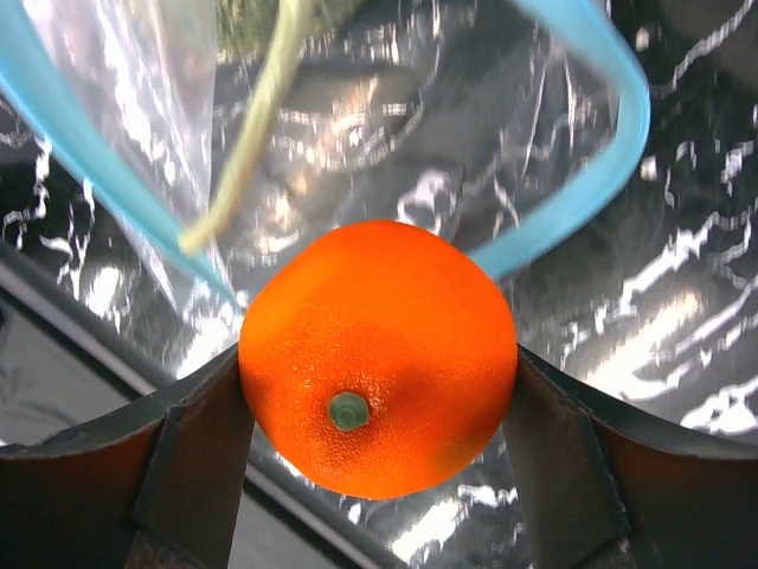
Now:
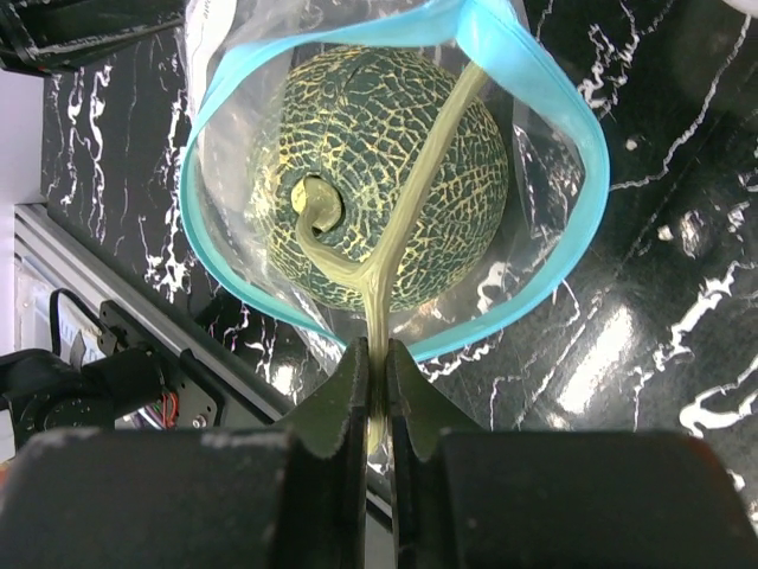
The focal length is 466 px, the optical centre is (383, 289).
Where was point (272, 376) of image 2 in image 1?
[84, 290]
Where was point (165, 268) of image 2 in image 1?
out of view
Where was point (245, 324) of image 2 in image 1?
[41, 211]
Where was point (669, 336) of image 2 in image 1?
[619, 293]
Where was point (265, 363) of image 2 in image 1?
[73, 271]
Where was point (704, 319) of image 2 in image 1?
[662, 280]
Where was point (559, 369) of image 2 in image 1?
hidden
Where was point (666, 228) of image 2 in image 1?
[652, 161]
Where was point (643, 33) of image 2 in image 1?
out of view
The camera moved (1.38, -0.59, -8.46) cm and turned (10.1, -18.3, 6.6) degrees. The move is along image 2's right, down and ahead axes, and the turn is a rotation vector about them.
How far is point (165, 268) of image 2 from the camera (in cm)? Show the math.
Same point in image 1: out of view, so can't triangulate
Depth by eye ≈ 45.9 cm
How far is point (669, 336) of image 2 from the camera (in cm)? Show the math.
Same point in image 1: (619, 293)
Lens distortion: small
Corrected for the turn = (619, 293) rotated by (-10.1, 18.3, -6.6) degrees = (861, 344)
Disparity in x = 861 − 669 = 192 px
Pixels from centre = 861 − 383 = 478 px
Depth = (focal length × move right − pixels from centre × move ahead) / disparity = (466 × 1.38 − 478 × (-8.46)) / 192 = (643.08 − (-4043.88)) / 192 = 4686.96 / 192 = 24.4 cm
